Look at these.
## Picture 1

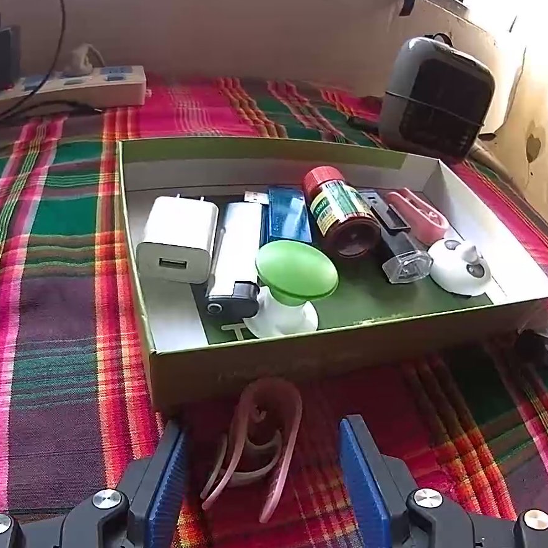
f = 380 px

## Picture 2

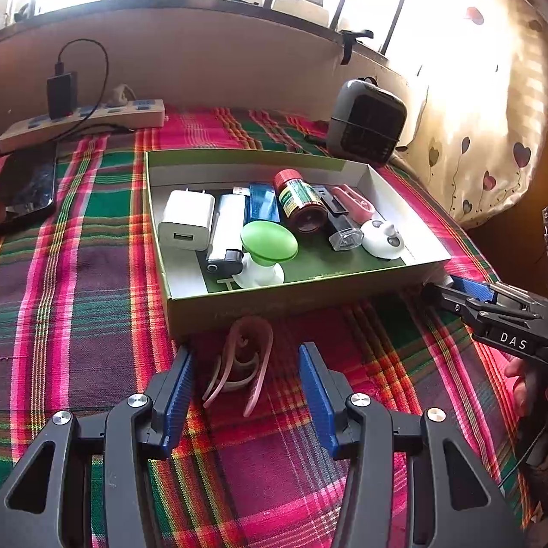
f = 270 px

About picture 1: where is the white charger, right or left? left
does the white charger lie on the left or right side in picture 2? left
